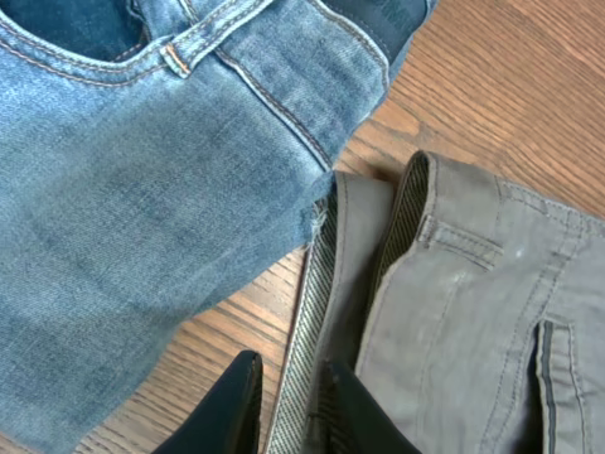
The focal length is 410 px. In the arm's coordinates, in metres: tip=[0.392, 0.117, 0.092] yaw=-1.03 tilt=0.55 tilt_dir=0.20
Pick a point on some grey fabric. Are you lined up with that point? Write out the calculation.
Grey fabric: at (528, 339)
Spot straight below the gripper: (248, 311)
Error right in the picture ≈ 0.145 m
Error up in the picture ≈ -0.016 m
Picture right, in the arm's axes = (cos(yaw), sin(yaw)) = (cos(-1.03), sin(-1.03)) = (0.515, -0.857)
Picture up, in the arm's axes = (-sin(yaw), cos(yaw)) = (0.857, 0.515)
Move = error right × picture right + error up × picture up = 0.145 × (0.515, -0.857) + (-0.016) × (0.857, 0.515) = (0.061, -0.133) m
Goal = tip + move = (0.392, 0.117) + (0.061, -0.133) = (0.453, -0.016) m
Length of the move = √(0.061² + (-0.133)²) = 0.146 m
Lined up (within 0.02 m)? 0.146 ≥ 0.02, so no
